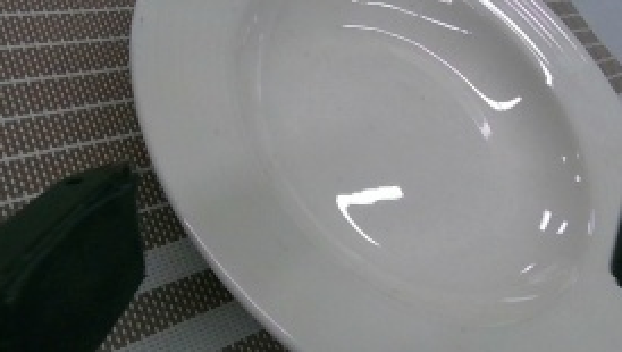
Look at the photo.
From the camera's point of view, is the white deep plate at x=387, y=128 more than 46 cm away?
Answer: no
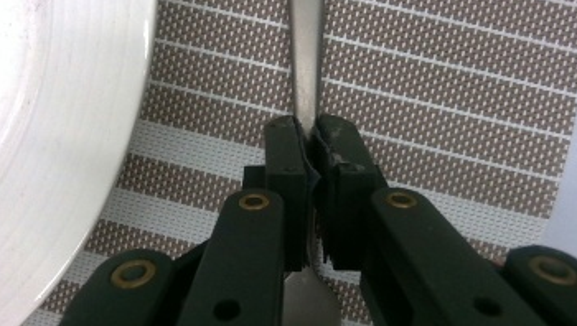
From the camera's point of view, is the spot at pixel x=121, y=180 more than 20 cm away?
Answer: no
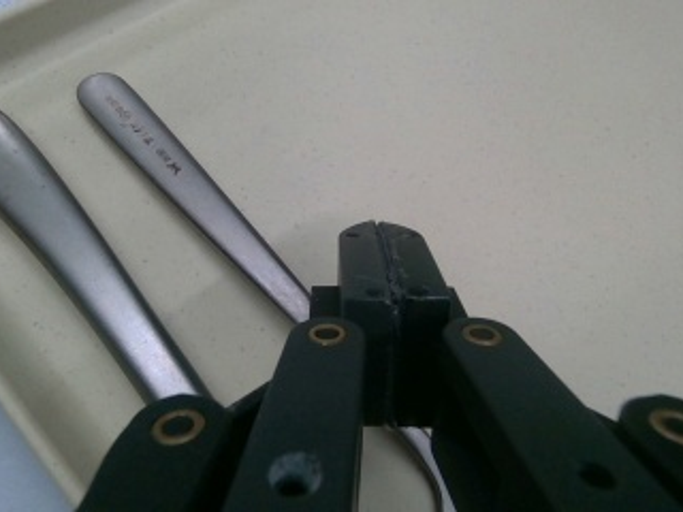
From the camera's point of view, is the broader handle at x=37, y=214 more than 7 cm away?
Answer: yes
